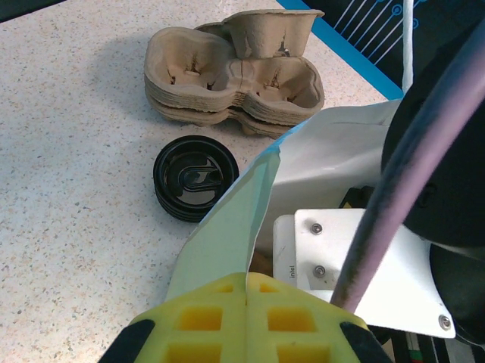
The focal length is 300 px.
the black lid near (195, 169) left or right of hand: left
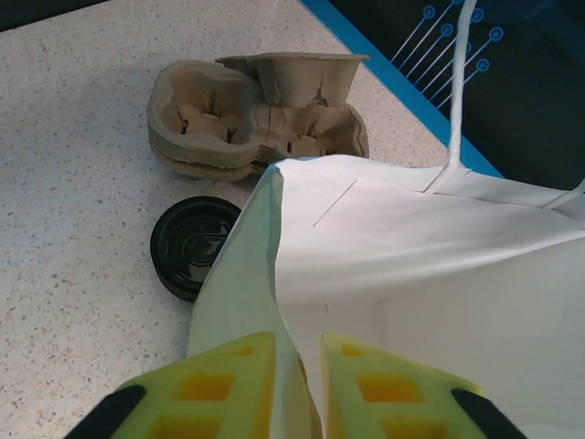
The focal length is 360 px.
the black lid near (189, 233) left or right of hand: left
